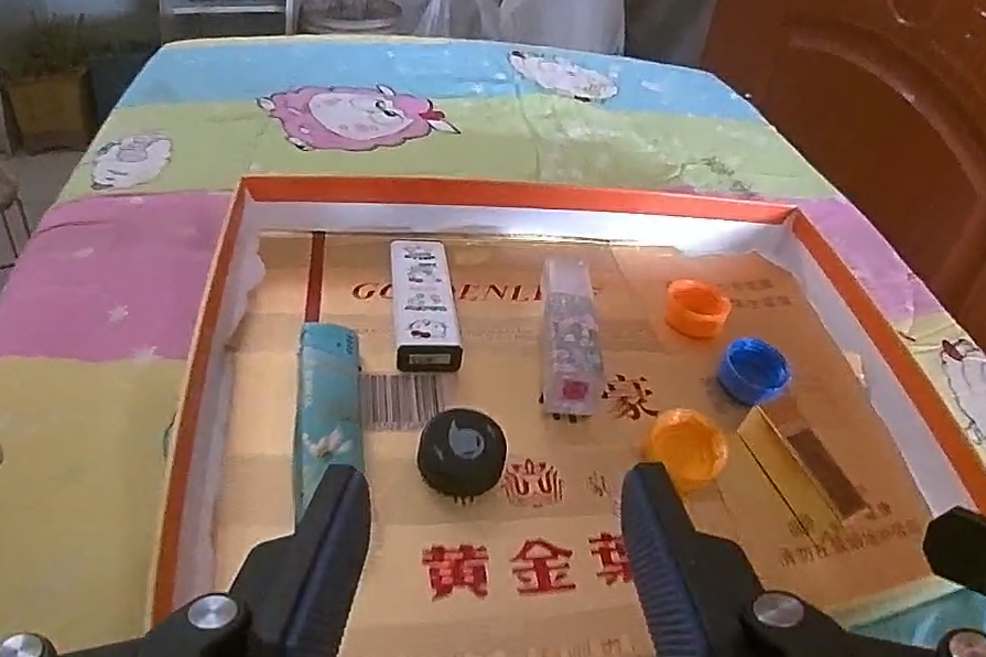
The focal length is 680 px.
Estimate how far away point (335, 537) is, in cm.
9.6
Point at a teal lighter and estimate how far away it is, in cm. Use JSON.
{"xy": [326, 418], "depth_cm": 22.0}
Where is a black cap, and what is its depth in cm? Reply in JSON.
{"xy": [461, 448], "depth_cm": 22.1}
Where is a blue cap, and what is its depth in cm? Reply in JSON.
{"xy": [752, 370], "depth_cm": 28.1}
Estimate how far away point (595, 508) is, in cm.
22.5
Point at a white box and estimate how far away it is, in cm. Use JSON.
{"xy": [422, 308], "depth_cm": 26.9}
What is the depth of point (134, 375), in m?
0.236
